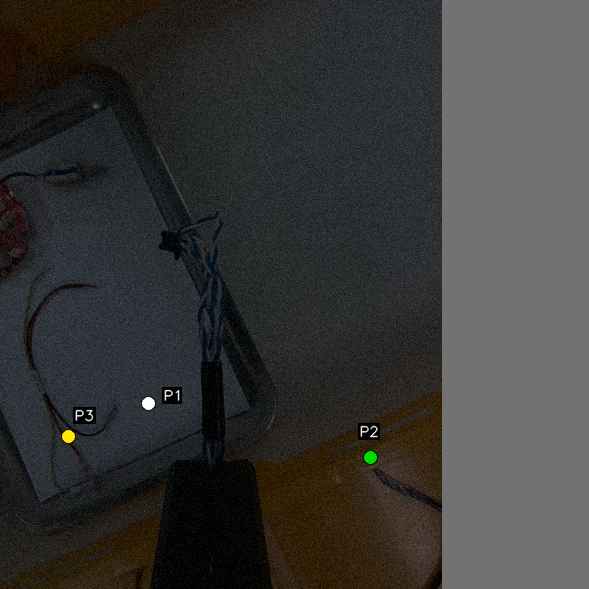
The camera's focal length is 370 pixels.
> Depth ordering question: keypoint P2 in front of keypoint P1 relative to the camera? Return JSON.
{"result": true}
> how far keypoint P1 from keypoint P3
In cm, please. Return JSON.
{"result_cm": 8.1}
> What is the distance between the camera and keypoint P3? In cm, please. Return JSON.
{"result_cm": 33.3}
